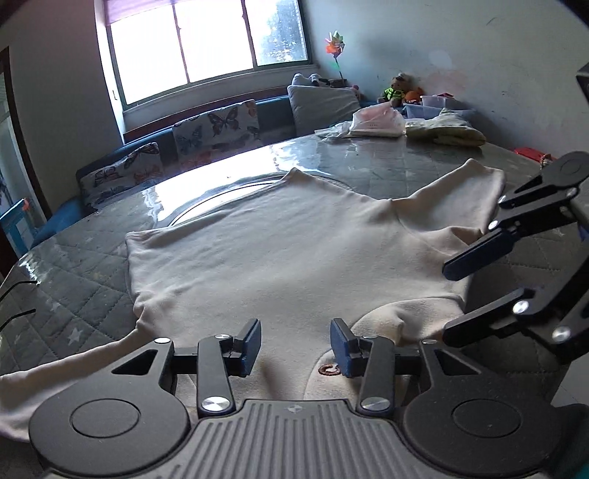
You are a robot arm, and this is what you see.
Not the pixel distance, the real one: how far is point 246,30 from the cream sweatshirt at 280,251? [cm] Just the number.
301.0
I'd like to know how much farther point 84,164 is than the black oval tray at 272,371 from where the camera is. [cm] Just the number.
no black oval tray in view
